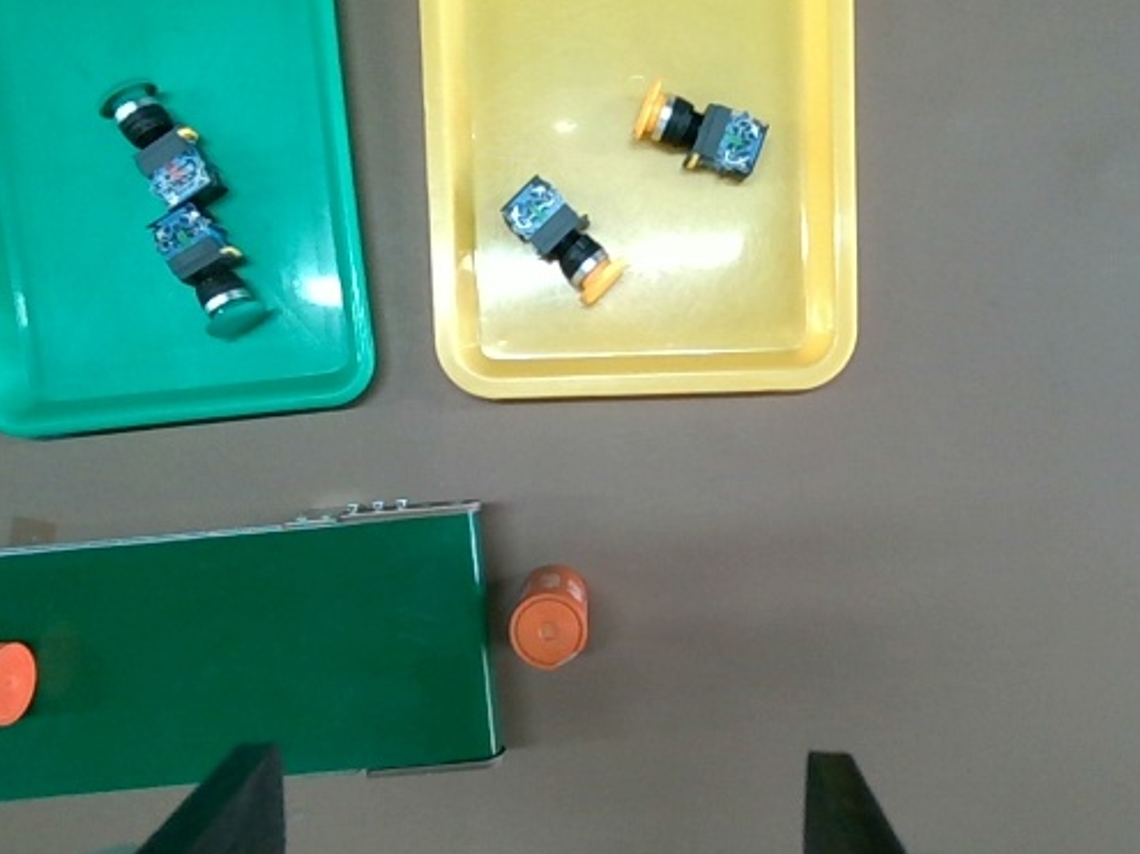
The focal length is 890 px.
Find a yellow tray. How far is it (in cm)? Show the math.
Position in the image: (652, 341)
Edges: (427, 147), (853, 141)
Size in pixels = √((853 - 427)² + (147 - 141)²) = 426 px
True size ≈ 26.3 cm
Depth = focal length × true size / size in pixels = 890 × 26.3 / 426 = 54.9 cm
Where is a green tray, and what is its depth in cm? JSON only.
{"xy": [8, 353], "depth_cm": 56.9}
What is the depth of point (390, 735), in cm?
53.2
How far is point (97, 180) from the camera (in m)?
0.570
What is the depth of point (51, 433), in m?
0.563
